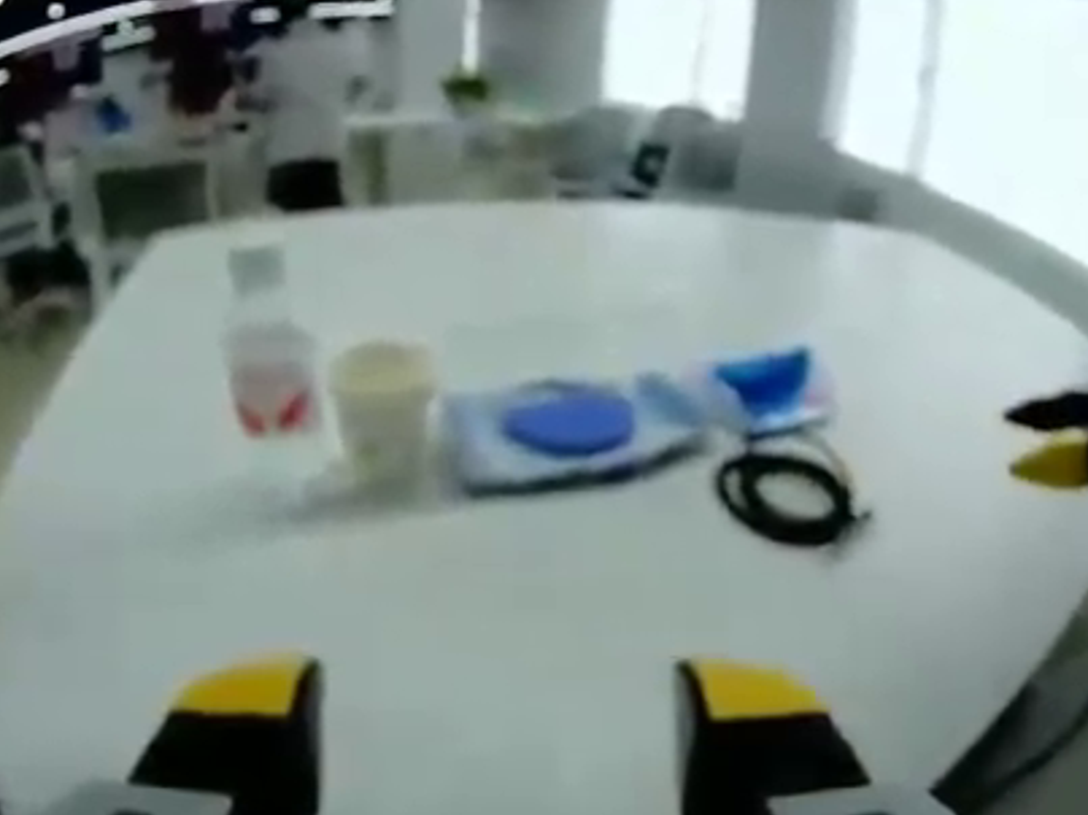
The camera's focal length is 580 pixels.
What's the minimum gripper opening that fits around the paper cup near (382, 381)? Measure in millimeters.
57
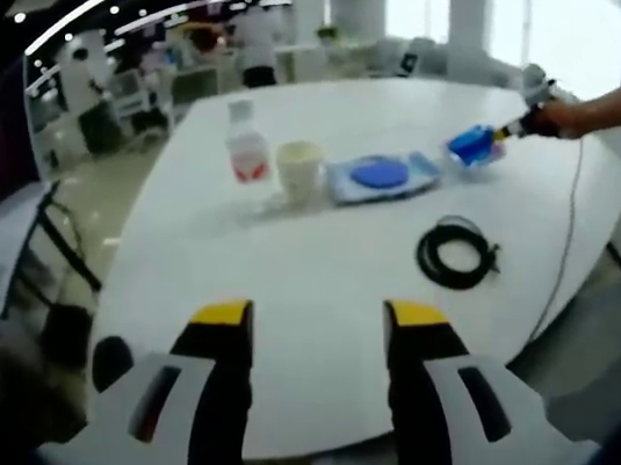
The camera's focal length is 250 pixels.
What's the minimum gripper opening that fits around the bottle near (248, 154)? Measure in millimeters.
51
